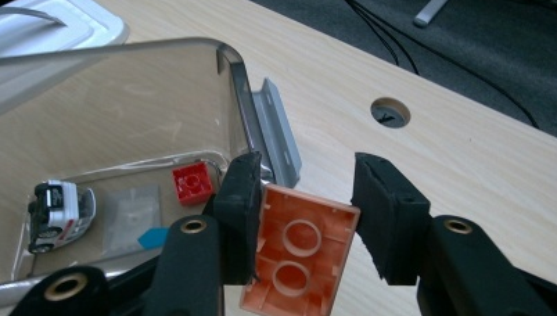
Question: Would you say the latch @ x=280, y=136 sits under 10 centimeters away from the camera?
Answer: no

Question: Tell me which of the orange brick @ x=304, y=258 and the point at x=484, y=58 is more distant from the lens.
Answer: The point at x=484, y=58 is deeper.

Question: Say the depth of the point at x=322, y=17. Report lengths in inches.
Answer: The depth is 59.8 inches.

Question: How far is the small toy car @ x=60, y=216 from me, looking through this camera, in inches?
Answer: Roughly 9.1 inches.

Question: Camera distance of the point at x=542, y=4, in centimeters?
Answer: Around 169.9 centimeters.

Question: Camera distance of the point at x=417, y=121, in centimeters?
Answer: It's 36.5 centimeters away.

